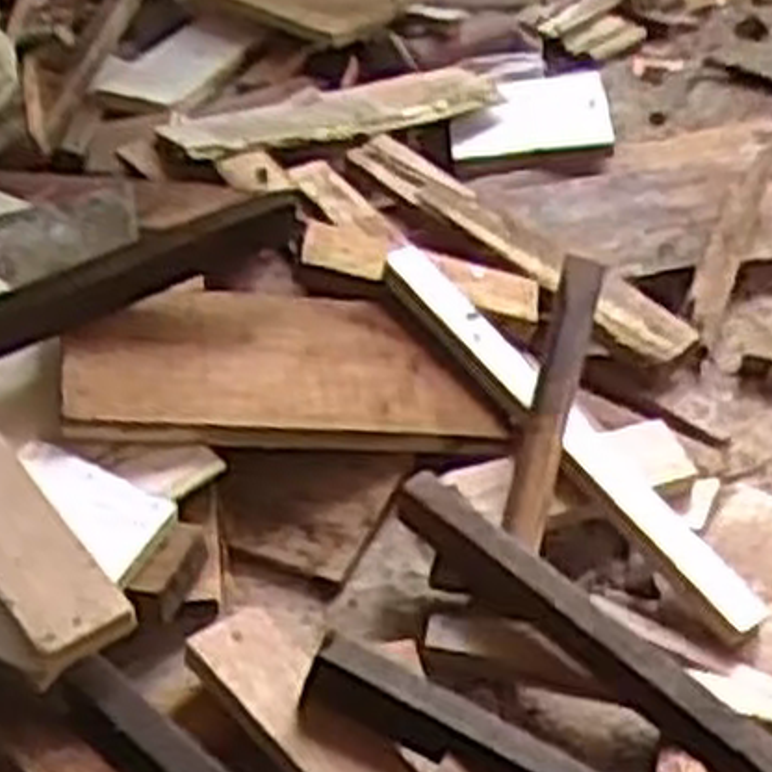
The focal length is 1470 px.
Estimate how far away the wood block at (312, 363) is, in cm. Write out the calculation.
Edges: (61, 408), (506, 425)
Real size ≈ 28.6 cm
Size in pixels = √((506 − 61)² + (425 − 408)²) = 445 px
Distance = focal length × real size ÷ size in pixels = 1470 × 28.6 ÷ 445 = 94.5 cm
